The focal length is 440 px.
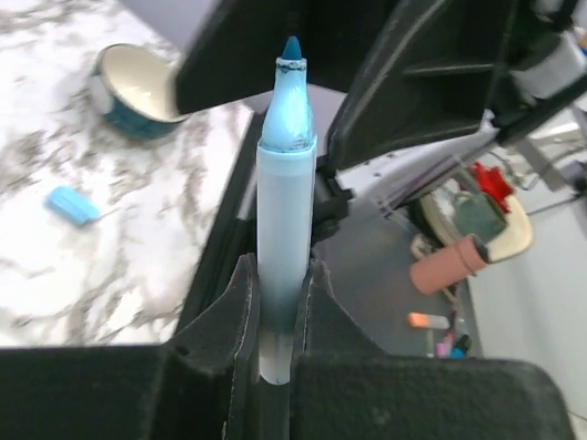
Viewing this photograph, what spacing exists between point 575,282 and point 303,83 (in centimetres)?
272.7

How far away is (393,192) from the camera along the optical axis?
858 mm

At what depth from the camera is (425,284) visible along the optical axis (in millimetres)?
804

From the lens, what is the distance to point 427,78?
146 mm

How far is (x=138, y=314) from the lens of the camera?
16.55 inches

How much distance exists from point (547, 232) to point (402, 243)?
7.324 feet

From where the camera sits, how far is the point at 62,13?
0.55 meters

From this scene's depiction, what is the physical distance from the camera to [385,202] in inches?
34.15

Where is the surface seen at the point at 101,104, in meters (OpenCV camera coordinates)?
(-0.210, -0.126, 0.475)

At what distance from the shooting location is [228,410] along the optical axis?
0.173ft

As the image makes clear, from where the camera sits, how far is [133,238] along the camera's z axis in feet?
1.51

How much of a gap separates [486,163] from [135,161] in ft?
4.29

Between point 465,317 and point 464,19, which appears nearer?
point 464,19

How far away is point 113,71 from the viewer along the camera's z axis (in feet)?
1.59

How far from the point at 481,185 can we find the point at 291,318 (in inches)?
57.28

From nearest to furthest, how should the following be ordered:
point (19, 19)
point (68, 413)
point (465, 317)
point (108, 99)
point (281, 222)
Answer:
1. point (68, 413)
2. point (281, 222)
3. point (108, 99)
4. point (19, 19)
5. point (465, 317)

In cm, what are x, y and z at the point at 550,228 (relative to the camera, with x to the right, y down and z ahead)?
(159.7, 5.5, 263.6)

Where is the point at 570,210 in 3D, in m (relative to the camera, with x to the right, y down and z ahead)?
(1.702, -0.061, 2.599)

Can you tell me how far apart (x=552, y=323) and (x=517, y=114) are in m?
2.25

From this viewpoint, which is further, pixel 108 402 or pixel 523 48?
pixel 523 48

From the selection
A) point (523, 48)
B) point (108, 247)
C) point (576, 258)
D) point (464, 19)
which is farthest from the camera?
point (576, 258)

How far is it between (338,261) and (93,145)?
38.5 cm
